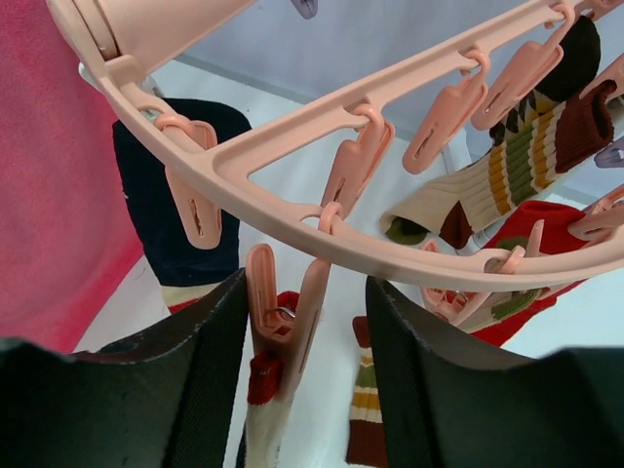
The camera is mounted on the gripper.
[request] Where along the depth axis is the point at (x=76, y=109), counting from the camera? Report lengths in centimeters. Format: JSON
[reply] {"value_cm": 29.7}
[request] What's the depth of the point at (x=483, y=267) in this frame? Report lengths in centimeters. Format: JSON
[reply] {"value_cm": 12.7}
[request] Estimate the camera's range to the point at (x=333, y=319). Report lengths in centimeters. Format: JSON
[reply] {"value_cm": 43.7}
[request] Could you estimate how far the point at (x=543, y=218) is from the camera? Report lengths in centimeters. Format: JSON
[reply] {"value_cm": 22.3}
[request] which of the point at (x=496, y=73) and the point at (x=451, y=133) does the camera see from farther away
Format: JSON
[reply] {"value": "point at (x=496, y=73)"}
